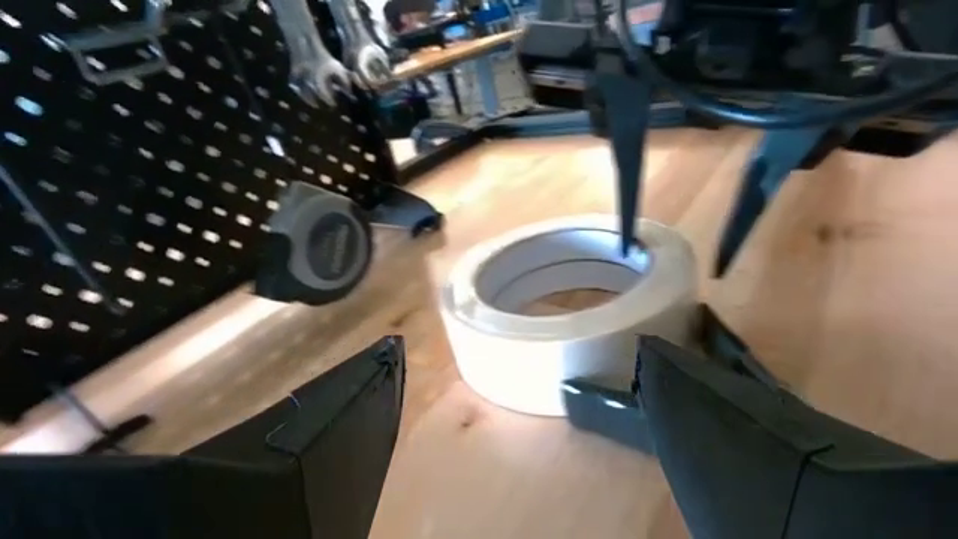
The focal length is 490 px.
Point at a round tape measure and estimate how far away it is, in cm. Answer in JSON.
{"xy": [312, 252], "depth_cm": 26.5}
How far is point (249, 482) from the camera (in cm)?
4.7
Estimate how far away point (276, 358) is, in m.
0.286
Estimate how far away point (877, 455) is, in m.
0.057
